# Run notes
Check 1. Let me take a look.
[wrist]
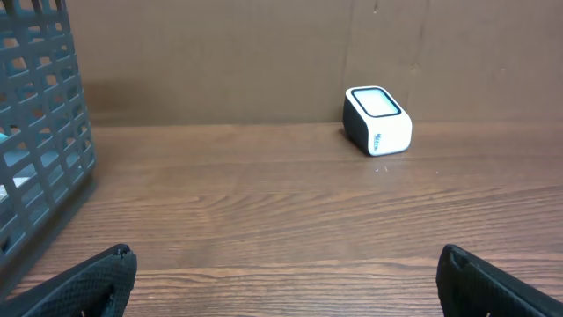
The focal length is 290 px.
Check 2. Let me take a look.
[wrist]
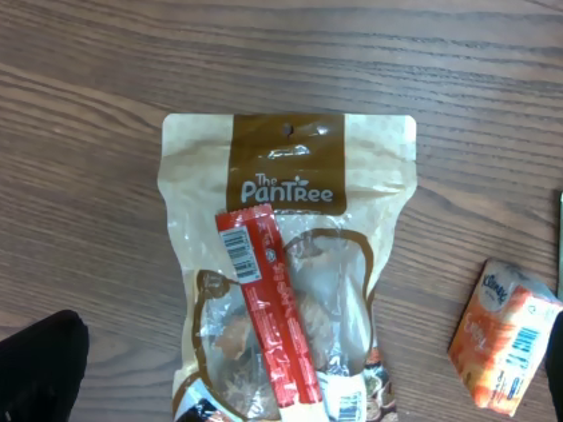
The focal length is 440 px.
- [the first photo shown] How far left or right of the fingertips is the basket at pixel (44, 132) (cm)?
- 24.6cm to the left
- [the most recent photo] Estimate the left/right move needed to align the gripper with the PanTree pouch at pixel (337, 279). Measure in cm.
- 1.7cm to the right
